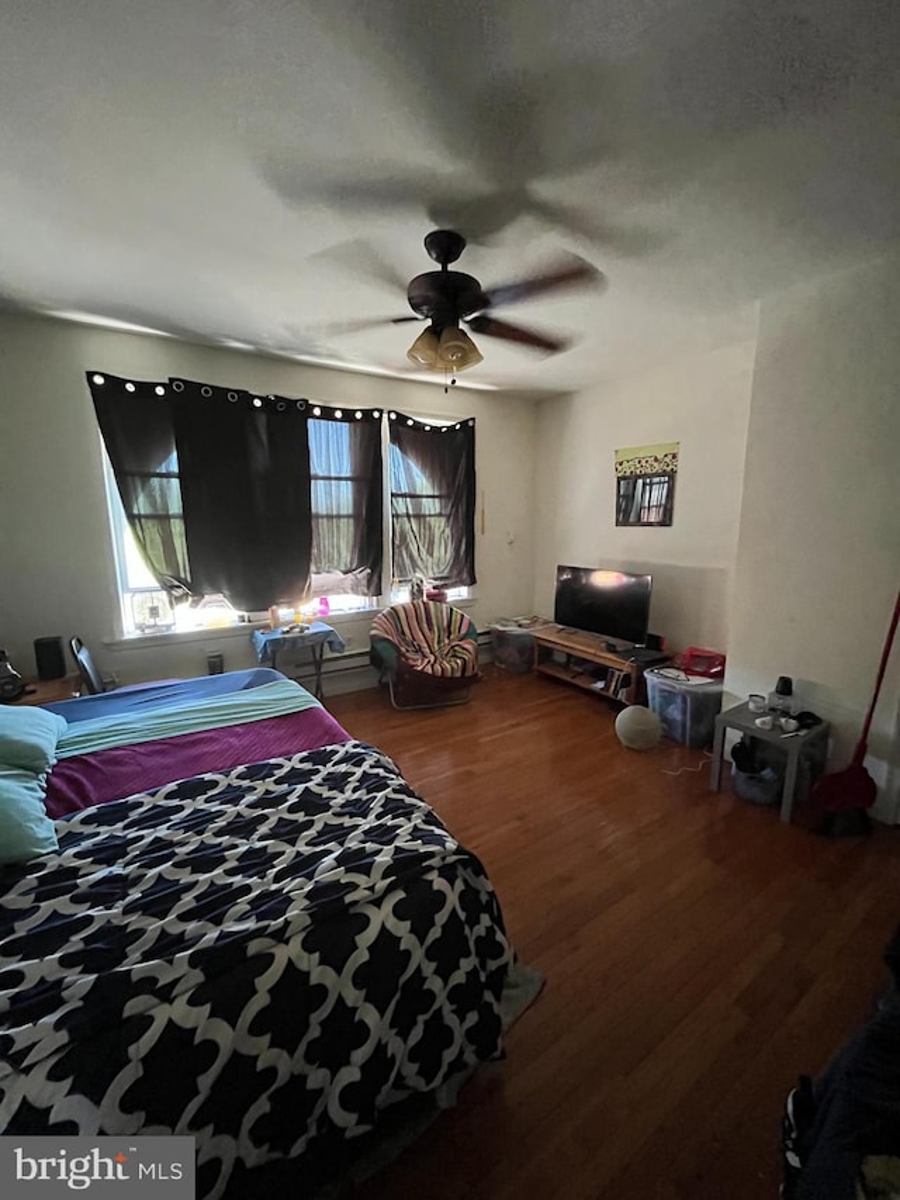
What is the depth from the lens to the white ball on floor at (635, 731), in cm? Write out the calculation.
Edges: (614, 728), (662, 728)
True span across the view ≈ 30.8 cm
Span in pixels = 662 - 614 = 48 px
Focal length ≈ 480 px
Distance from the camera = focal length * true span / span in pixels = 480 * 30.8 / 48 = 308.0 cm
